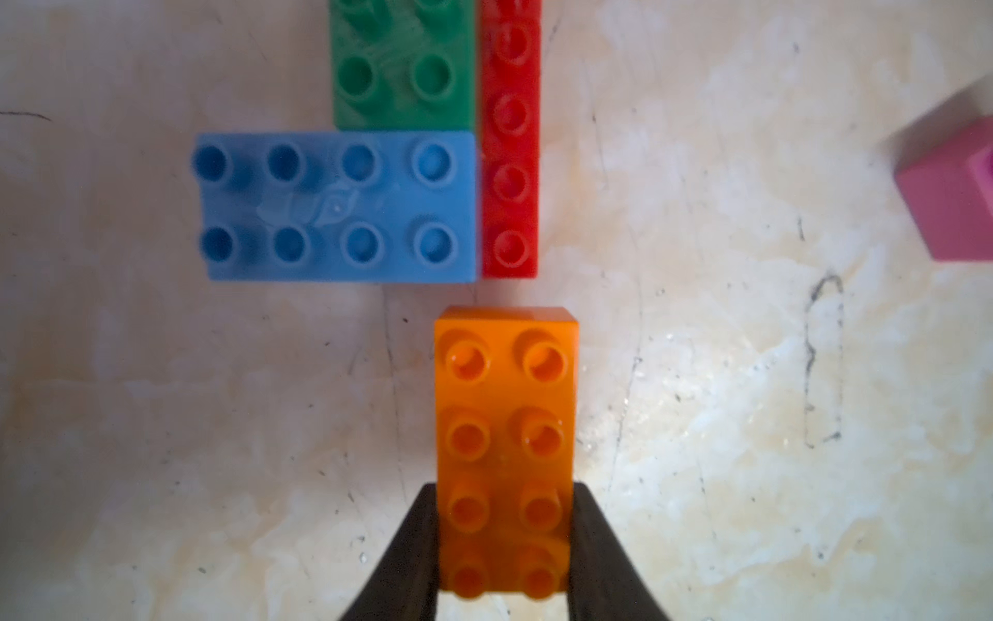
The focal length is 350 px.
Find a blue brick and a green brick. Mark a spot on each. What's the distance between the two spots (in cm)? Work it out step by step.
Blue brick: at (349, 205), depth ≈ 7.6 cm
Green brick: at (401, 44), depth ≈ 7.4 cm
Gap in the image plane ≈ 3.3 cm
Depth gap = 7.6 − 7.4 = 0.2 cm
Total distance = √(gap in the image plane² + depth gap²) = √(3.3² + 0.2²) = 3.3 cm
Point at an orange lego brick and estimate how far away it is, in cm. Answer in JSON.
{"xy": [505, 352], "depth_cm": 7.4}
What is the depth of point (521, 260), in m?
0.093
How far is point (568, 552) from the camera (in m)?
0.080
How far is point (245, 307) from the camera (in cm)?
12.1
